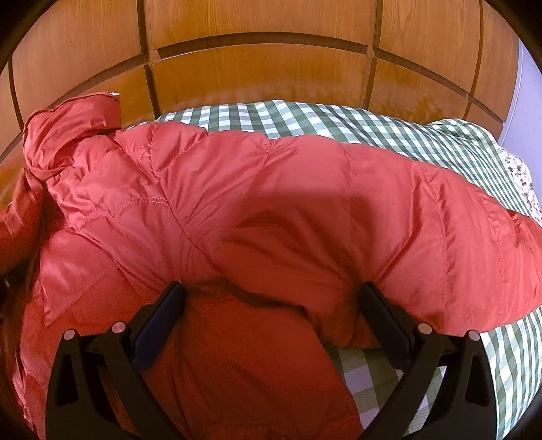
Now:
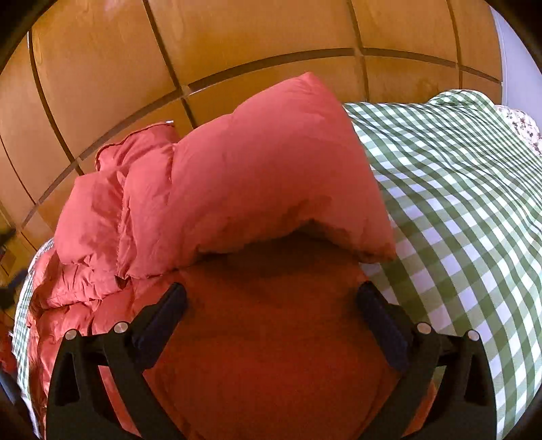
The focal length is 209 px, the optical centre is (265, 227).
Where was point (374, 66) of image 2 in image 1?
[384, 72]
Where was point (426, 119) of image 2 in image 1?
[433, 149]
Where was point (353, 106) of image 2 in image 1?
[352, 111]
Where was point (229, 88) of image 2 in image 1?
[205, 60]
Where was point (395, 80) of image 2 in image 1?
[401, 93]
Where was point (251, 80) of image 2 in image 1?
[234, 54]
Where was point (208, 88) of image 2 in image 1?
[180, 57]
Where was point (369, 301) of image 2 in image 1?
on the gripper
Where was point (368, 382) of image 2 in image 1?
on the gripper
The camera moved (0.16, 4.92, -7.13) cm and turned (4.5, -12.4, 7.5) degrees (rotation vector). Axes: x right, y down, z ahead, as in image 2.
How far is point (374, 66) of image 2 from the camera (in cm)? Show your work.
In image 1: (384, 72)
Lens distortion: too large to triangulate
Depth ≈ 31.2 cm
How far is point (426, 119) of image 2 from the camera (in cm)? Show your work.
In image 1: (433, 149)
Lens distortion: too large to triangulate
Depth ≈ 25.7 cm
